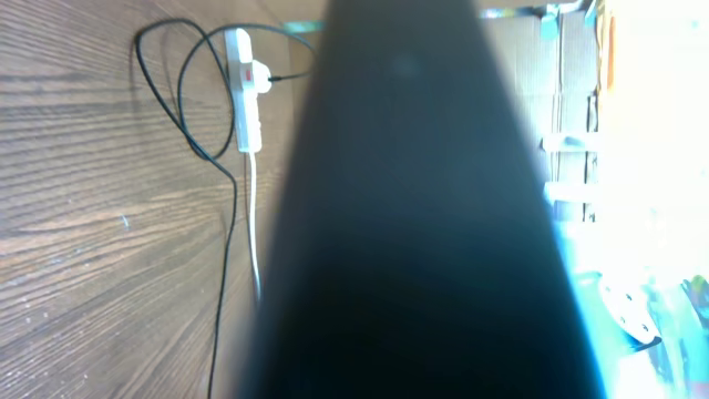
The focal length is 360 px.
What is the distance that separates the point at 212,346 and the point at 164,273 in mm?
159

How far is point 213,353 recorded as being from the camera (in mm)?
512

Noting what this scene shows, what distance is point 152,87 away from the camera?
401 millimetres

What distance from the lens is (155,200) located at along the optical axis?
0.400 meters

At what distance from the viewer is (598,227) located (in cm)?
105.4

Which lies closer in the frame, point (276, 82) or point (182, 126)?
point (182, 126)

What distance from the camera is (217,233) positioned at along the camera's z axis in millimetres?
543

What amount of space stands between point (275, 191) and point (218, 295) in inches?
13.14

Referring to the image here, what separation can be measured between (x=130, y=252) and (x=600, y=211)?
3.826ft

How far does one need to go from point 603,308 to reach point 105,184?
442mm

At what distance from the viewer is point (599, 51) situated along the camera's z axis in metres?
0.972

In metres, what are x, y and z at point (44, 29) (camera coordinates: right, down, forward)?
(-0.240, -0.132, 0.275)

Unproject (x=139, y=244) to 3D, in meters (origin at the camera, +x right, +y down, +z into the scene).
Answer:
(-0.224, 0.046, 0.370)

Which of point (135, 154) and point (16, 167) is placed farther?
point (135, 154)

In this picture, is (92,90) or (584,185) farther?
(584,185)

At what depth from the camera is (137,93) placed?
0.378 m

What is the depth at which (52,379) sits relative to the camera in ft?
0.884

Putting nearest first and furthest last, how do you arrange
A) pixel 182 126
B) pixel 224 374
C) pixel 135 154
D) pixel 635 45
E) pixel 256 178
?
pixel 135 154 → pixel 182 126 → pixel 224 374 → pixel 256 178 → pixel 635 45

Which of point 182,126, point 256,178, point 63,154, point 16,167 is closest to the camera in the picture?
point 16,167

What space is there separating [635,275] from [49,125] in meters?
1.368

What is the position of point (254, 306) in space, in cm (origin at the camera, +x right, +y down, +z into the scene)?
(-18.8, 19.7, 66.7)

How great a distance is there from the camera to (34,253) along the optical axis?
25.9 centimetres

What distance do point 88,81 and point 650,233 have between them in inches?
52.44
